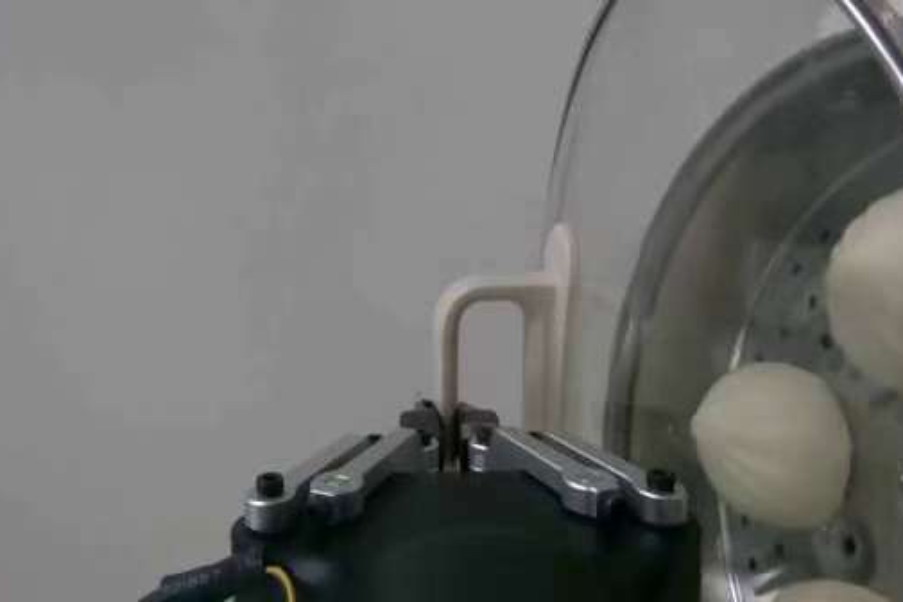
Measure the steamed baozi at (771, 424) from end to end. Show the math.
Physical size: about 7.2 cm
Edge pixels: (771, 364), (771, 524)
Size in pixels = 524 - 364 = 160 px
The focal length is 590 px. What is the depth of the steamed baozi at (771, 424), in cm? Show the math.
Depth = focal length * physical size / size in pixels = 590 * 7.2 / 160 = 26.6 cm
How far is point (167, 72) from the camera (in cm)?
49.0
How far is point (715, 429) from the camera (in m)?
0.280
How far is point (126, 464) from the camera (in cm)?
50.8
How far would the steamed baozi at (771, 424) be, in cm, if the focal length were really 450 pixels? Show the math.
Depth = focal length * physical size / size in pixels = 450 * 7.2 / 160 = 20.2 cm
